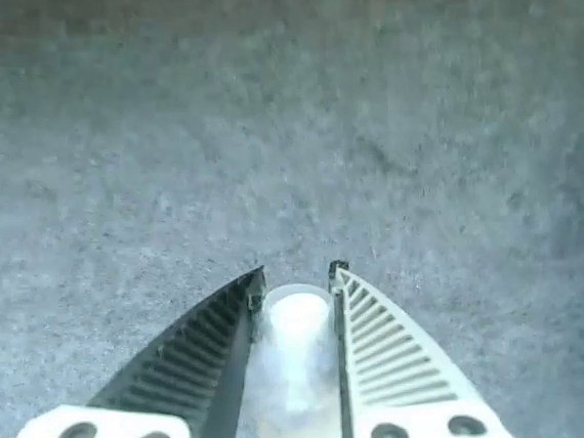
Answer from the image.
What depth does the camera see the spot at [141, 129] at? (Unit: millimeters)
269 millimeters.
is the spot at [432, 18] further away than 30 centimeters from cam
nope
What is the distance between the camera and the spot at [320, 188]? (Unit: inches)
Depth: 9.8 inches.
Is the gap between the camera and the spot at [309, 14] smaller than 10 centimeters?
nope
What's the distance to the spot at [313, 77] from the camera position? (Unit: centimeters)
Depth: 25.0 centimeters.
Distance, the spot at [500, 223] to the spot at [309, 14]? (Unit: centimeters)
About 14.7 centimeters.
